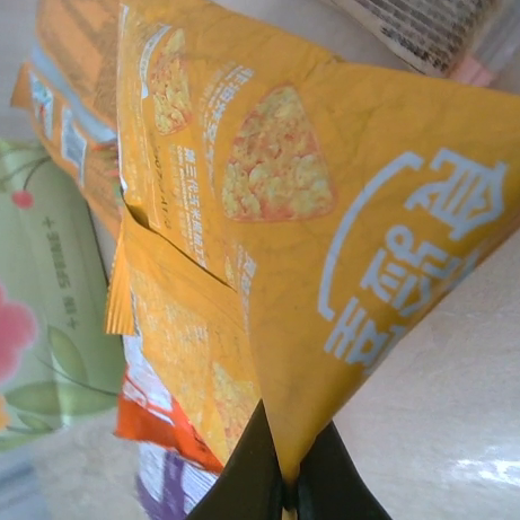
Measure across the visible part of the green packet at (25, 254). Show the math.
True size ≈ 20.1 cm
Endpoints: (25, 142), (25, 442)
Size in the image = 442 - 142 = 300 px
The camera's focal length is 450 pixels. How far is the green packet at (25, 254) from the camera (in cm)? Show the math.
Distance from the camera = focal length * true size / size in the image = 450 * 20.1 / 300 = 30.1 cm
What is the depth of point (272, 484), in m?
0.062
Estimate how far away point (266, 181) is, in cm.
9.0
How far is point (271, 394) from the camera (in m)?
0.078
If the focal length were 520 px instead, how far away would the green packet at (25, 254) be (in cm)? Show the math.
Distance from the camera = focal length * true size / size in the image = 520 * 20.1 / 300 = 34.8 cm
